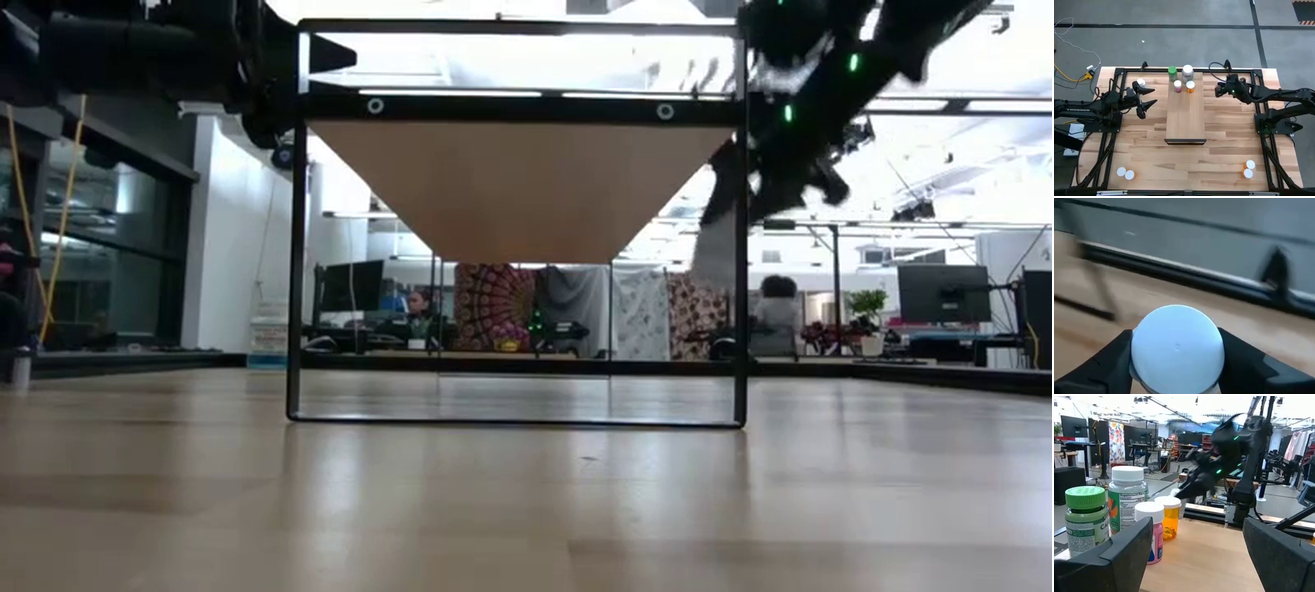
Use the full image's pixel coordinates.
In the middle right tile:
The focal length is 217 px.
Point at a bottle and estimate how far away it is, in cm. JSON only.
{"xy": [1178, 355], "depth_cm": 8.7}
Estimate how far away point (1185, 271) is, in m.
0.331
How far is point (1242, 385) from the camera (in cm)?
7.2
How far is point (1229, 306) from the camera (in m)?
0.308
